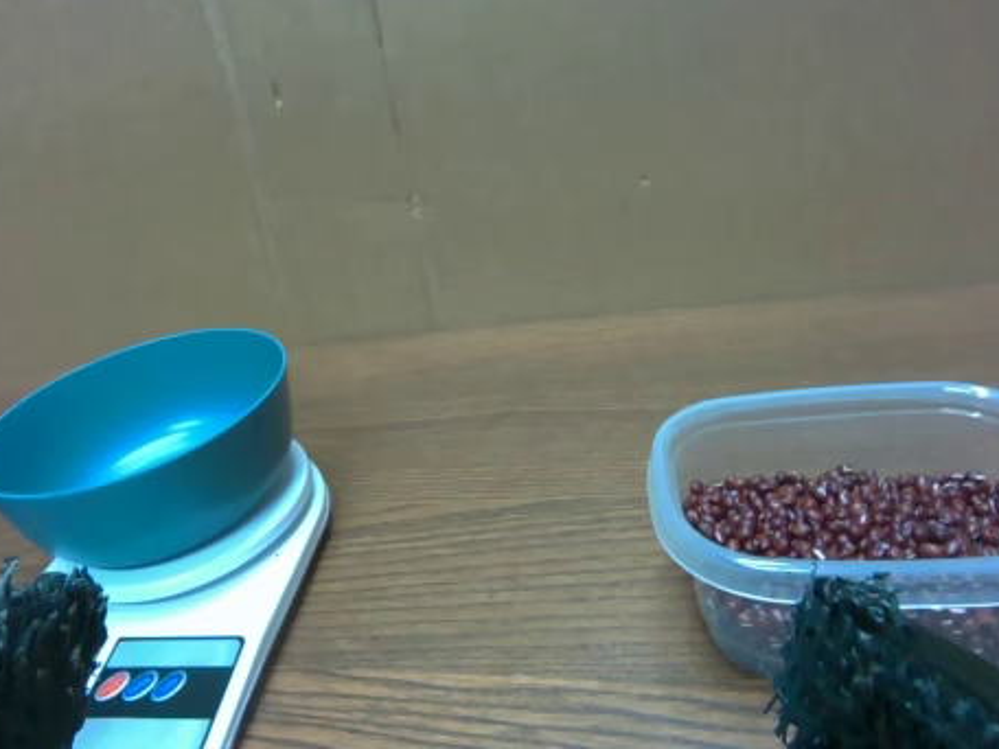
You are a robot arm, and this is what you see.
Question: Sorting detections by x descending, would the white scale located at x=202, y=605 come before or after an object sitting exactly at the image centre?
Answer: after

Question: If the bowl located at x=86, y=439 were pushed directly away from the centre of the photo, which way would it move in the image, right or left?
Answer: left

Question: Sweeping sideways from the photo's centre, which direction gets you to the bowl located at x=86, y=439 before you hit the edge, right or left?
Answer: left

